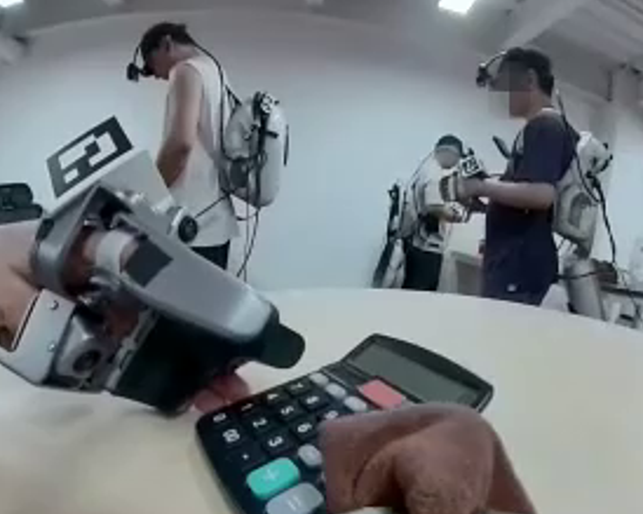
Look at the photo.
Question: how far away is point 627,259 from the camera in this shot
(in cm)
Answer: It's about 293.8 centimetres away.

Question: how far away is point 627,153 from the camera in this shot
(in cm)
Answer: It's about 281.5 centimetres away.

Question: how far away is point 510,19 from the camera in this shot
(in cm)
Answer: It's about 274.4 centimetres away.

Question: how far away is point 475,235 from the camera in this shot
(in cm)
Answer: It's about 315.4 centimetres away.

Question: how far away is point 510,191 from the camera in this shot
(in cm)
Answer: It's about 103.8 centimetres away.

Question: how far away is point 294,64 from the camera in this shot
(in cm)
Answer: It's about 309.1 centimetres away.

